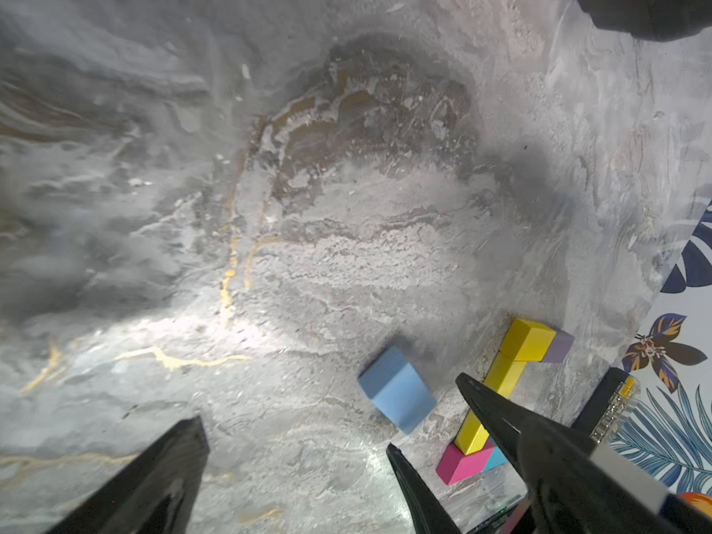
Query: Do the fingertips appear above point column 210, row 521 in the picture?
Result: yes
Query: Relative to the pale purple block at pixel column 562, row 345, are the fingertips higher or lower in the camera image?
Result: lower
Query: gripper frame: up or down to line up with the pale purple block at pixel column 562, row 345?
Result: down
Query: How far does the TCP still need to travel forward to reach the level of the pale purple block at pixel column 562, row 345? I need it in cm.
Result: 19.3 centimeters
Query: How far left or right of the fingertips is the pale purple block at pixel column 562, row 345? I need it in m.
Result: right 0.199 meters
